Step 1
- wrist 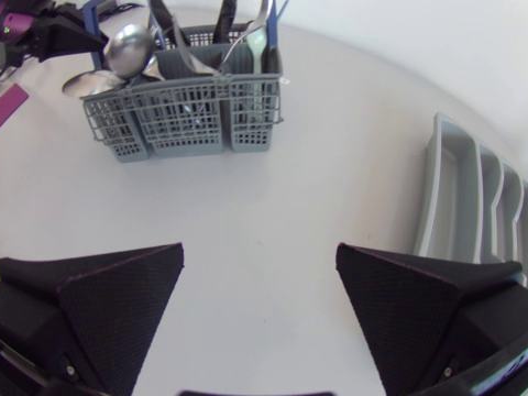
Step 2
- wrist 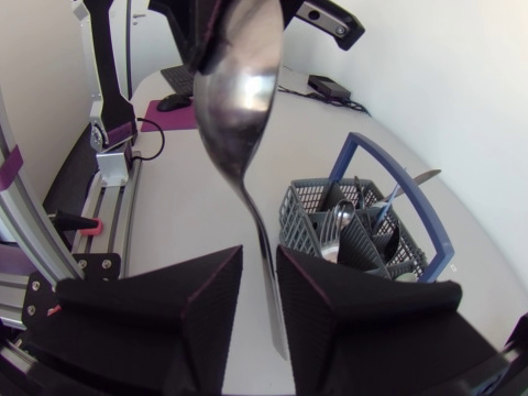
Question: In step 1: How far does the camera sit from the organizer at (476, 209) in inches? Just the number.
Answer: 9.2

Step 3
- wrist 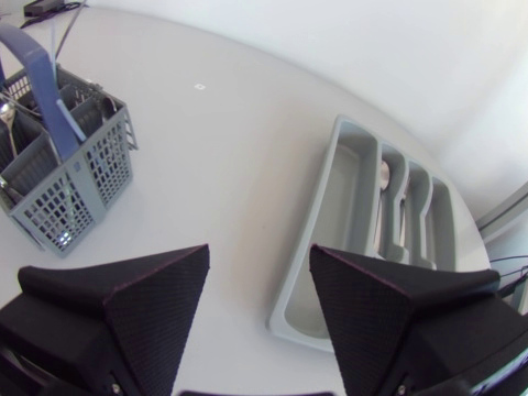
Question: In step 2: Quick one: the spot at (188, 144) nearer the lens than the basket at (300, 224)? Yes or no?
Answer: No

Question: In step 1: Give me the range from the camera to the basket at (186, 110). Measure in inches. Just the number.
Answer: 9.9

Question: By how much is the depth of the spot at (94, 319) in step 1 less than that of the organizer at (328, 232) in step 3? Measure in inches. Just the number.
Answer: 11.4

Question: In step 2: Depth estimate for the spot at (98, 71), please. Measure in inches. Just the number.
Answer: 11.6

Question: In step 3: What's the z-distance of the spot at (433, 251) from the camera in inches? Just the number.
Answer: 14.5

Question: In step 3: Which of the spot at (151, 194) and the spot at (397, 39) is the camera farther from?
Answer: spot at (397, 39)

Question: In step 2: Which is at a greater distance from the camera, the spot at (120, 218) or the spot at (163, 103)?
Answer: spot at (163, 103)

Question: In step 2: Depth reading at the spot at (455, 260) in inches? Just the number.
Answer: 17.1

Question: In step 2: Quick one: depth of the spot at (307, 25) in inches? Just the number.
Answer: 55.0

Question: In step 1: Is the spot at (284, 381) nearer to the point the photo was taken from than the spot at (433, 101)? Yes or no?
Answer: Yes

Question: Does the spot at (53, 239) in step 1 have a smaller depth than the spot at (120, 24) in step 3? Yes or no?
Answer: Yes

